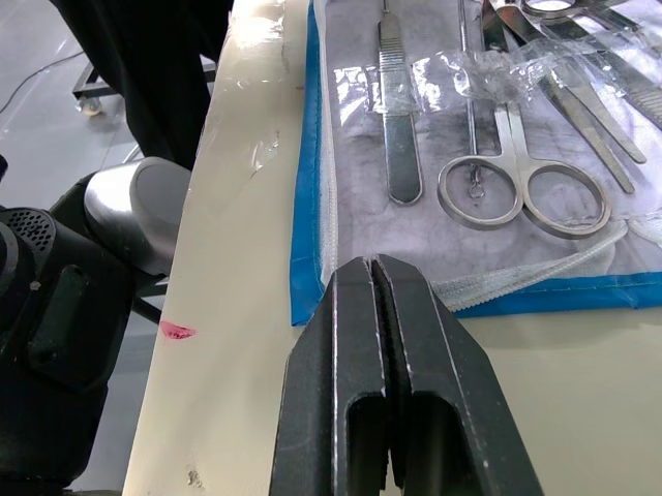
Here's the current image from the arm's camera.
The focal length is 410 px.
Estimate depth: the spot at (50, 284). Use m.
Approx. 0.218 meters.
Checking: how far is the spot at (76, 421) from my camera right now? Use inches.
Approx. 8.6 inches.
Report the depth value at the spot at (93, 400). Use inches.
Approx. 9.1 inches.
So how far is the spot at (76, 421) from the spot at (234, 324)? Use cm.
Approx. 17.9 centimeters.
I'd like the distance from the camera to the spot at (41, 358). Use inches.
Approx. 7.9 inches.
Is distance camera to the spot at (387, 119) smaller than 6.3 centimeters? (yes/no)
No.
